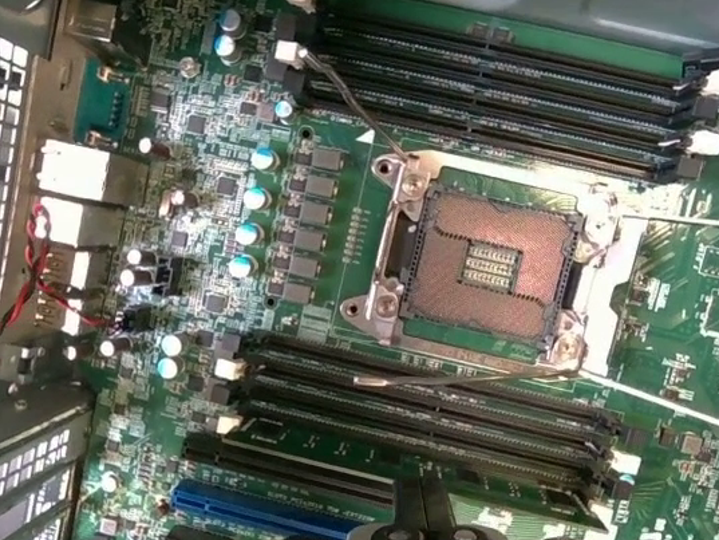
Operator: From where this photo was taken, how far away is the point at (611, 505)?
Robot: About 19.9 cm.
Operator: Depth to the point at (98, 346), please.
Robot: About 21.7 cm.
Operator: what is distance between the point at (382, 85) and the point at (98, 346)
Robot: About 15.4 cm.
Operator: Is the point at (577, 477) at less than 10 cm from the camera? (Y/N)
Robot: N.
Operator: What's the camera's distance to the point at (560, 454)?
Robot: About 19.8 cm.
